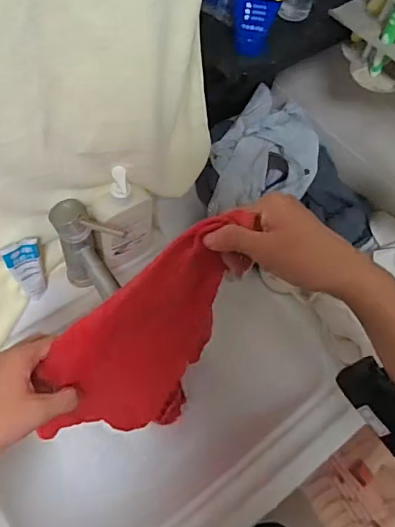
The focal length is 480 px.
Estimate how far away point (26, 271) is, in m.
0.672
